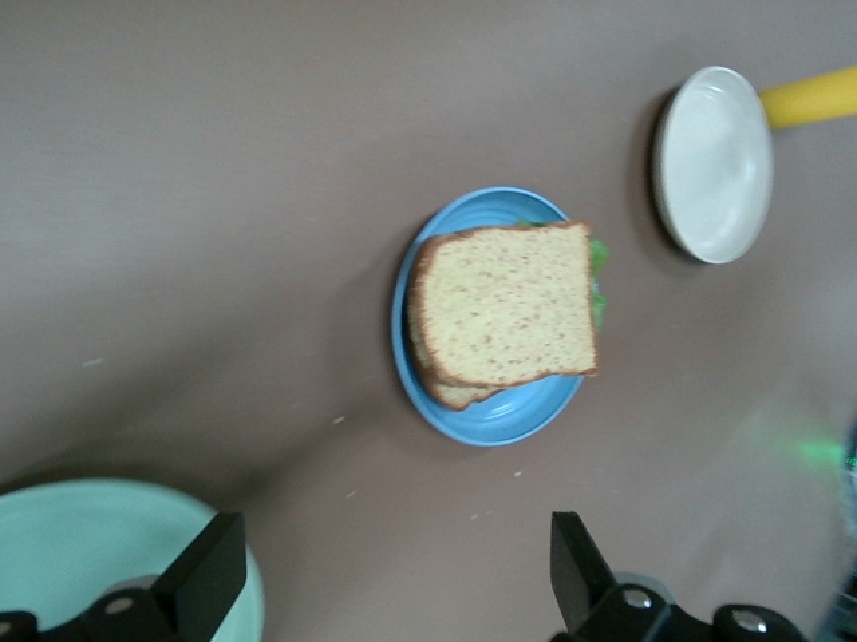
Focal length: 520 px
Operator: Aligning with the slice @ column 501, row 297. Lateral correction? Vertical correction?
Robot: right by 2.3 inches and up by 2.6 inches
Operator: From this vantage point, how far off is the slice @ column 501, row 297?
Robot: approx. 14.1 inches
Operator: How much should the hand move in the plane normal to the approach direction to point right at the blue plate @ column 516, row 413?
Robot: right by 3.1 inches and down by 1.4 inches
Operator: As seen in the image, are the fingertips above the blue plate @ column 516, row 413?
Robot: no
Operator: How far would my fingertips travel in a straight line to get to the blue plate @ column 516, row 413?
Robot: approx. 11.1 inches
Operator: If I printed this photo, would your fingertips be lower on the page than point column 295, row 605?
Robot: no
